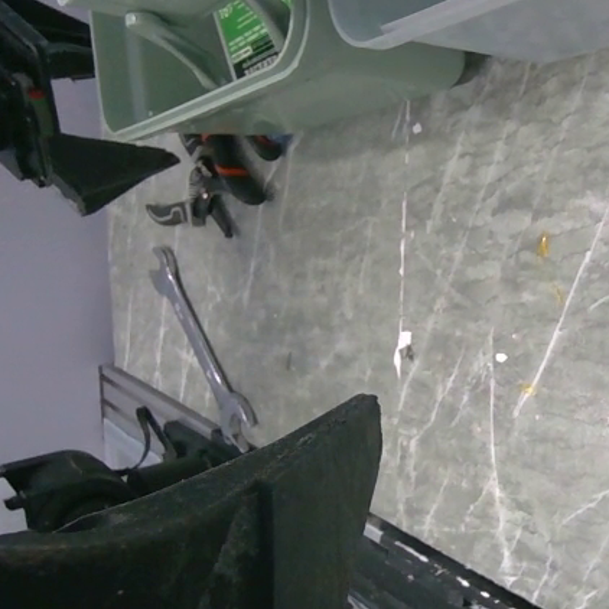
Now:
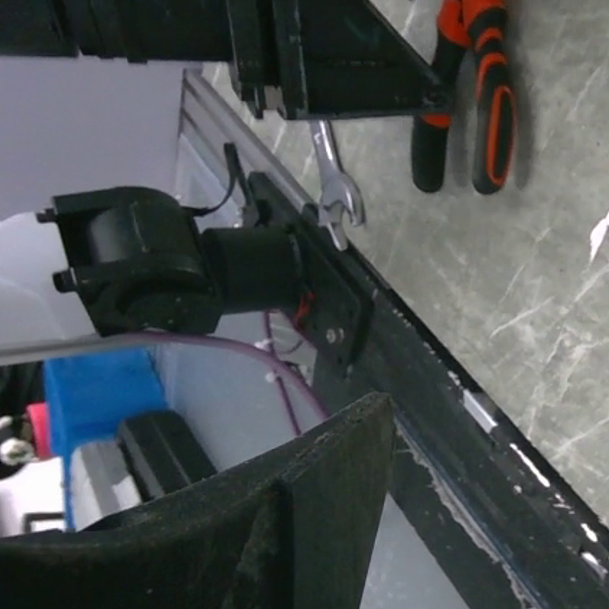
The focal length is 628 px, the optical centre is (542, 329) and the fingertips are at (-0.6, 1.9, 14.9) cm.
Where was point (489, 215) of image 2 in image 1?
[334, 377]
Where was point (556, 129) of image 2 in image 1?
[354, 302]
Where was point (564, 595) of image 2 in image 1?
out of view
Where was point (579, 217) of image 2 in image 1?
[384, 352]
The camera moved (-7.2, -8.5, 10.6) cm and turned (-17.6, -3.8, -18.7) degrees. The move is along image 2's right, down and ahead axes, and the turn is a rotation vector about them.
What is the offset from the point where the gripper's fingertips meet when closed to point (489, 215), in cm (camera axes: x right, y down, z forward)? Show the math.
In image 1: (334, 377)
Lens distortion: small
With the camera's turn undone = (334, 377) rotated by (17.6, 3.8, 18.7) degrees = (399, 121)
Parallax in y = 121 - 215 = -94 px
Pixels from centre = 121 - 329 = -208 px
Depth = (focal length × move down - pixels from centre × move ahead) / parallax = (628 × (-8.5) - (-208) × 10.6) / (-94) = (-5338 - (-2204.8)) / (-94) = -3133.2 / (-94) = 33.3 cm
Right of the camera = (x - centre x) × depth / focal length = (489 - 542) × 33.3 / 628 = -2.8 cm
Down from the camera = (y - centre y) × depth / focal length = (215 - 329) × 33.3 / 628 = -6.0 cm
Offset = (right, down, depth) - fingertips = (-2.8, -6.0, 33.3) - (-0.6, 1.9, 14.9) = (-2.2, -7.9, 18.4) cm
Between the fingers? no
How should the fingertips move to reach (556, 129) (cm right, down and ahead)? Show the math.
In image 1: (354, 302)
Lens distortion: small
With the camera's turn undone = (354, 302) rotated by (17.6, 3.8, 18.7) degrees = (438, 48)
Parallax in x = 438 - 556 = -118 px
Pixels from centre = 438 - 542 = -104 px
Depth = (focal length × move right - pixels from centre × move ahead) / parallax = (628 × (-7.2) - (-104) × 10.6) / (-118) = (-4521.6 - (-1102.4)) / (-118) = -3419.2 / (-118) = 29.0 cm
Right of the camera = (x - centre x) × depth / focal length = (556 - 542) × 29.0 / 628 = 0.6 cm
Down from the camera = (y - centre y) × depth / focal length = (129 - 329) × 29.0 / 628 = -9.2 cm
Offset = (right, down, depth) - fingertips = (0.6, -9.2, 29.0) - (-0.6, 1.9, 14.9) = (1.2, -11.1, 14.1) cm
Between the fingers? no
